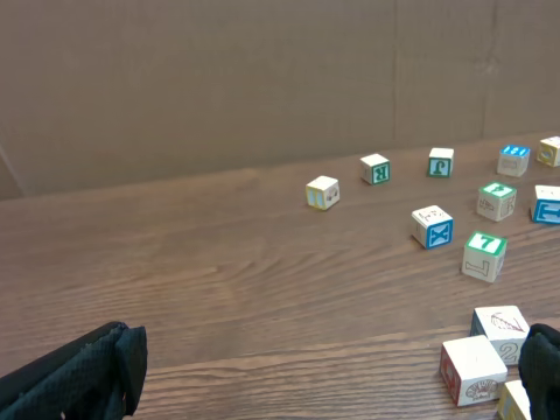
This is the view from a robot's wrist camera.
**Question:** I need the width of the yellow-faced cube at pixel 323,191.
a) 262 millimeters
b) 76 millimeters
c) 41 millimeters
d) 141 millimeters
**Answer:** c)

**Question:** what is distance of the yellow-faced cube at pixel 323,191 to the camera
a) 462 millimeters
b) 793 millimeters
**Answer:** a)

